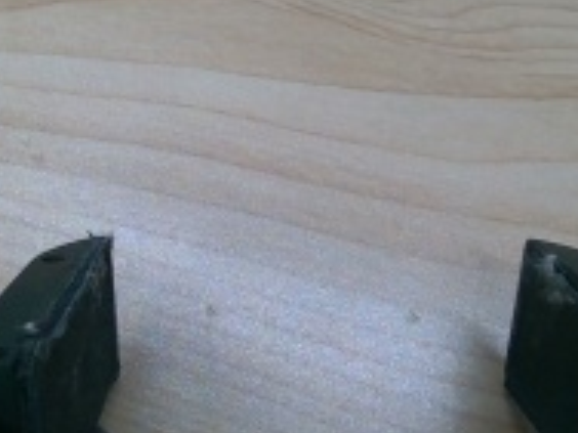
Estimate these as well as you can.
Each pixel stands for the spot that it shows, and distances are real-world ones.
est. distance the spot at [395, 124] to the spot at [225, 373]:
5.9 centimetres
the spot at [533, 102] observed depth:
13.6 centimetres
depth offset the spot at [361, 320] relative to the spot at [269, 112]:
-2.3 centimetres
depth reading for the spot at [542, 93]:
13.7 centimetres
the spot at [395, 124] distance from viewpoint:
13.2 centimetres
